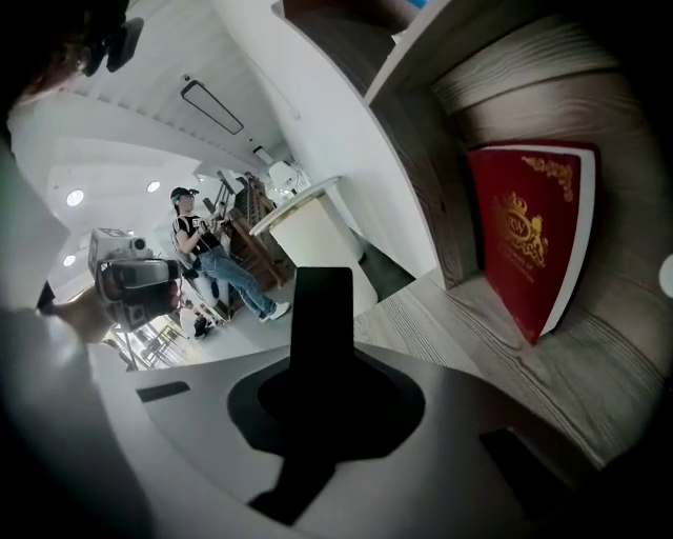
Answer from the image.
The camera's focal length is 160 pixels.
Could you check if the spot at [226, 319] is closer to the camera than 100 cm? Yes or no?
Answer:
No
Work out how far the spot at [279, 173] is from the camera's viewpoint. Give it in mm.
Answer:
1111 mm
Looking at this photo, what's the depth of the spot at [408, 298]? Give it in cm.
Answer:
32.0 cm
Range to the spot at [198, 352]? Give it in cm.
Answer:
228.2 cm
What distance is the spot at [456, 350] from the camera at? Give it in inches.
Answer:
7.3 in
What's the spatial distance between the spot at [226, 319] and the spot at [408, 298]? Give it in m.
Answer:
3.064 m
